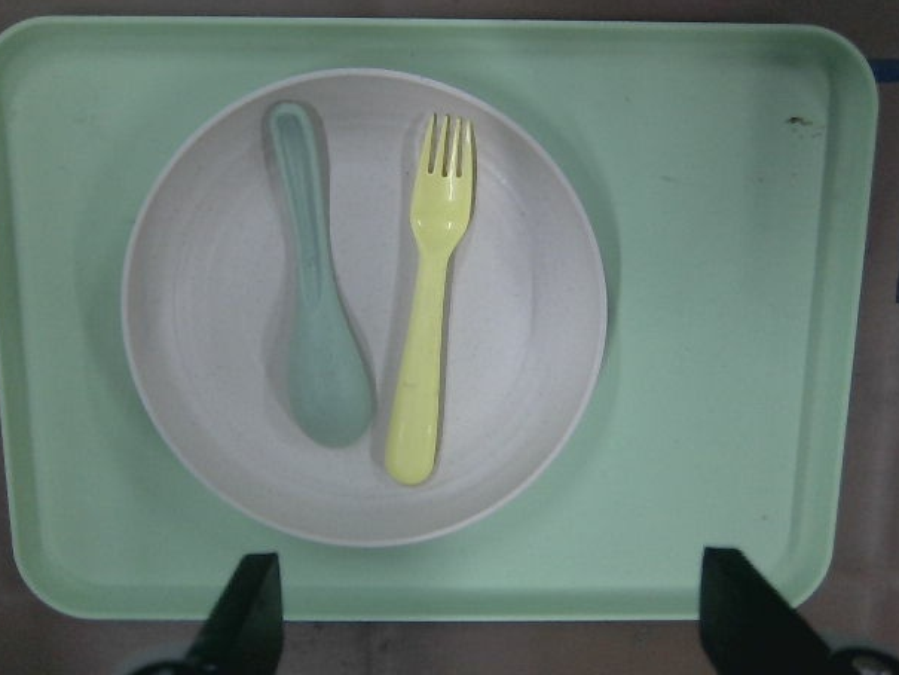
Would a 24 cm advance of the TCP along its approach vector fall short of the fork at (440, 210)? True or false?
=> false
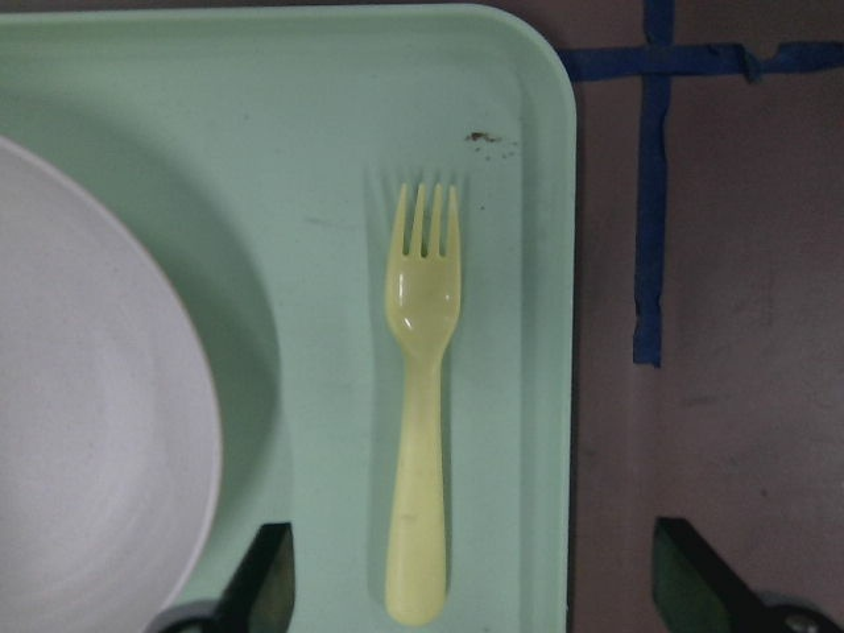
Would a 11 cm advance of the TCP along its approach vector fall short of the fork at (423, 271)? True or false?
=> false
